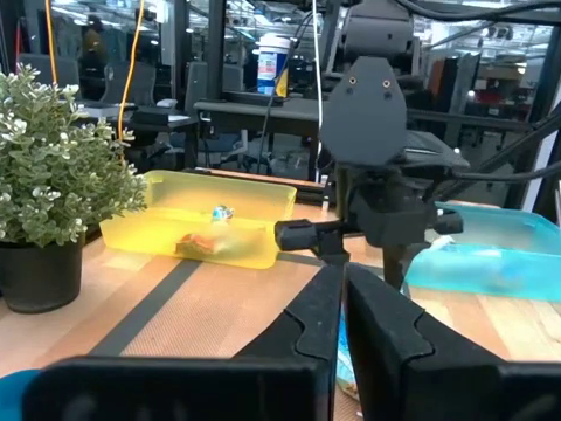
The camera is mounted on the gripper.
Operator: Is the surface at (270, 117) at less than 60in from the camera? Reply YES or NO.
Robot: YES
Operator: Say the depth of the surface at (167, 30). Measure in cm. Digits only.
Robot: 312.9
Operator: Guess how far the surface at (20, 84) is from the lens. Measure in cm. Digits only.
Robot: 31.4
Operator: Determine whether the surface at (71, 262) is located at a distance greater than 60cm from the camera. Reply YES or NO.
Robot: NO
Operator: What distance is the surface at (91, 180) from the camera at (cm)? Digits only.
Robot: 32.9
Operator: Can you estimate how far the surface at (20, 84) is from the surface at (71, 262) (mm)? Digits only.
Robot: 164
